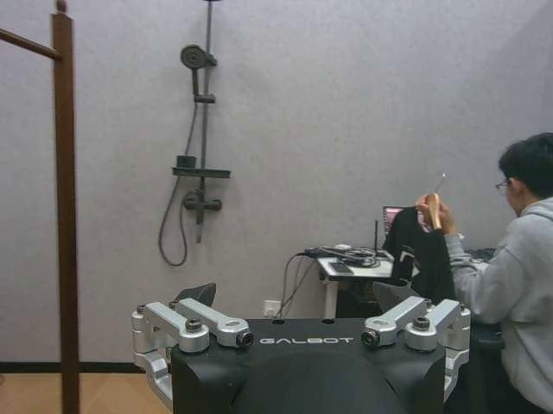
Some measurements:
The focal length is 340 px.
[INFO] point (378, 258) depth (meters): 1.55
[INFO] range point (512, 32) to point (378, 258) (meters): 1.35
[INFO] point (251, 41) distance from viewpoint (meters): 1.63
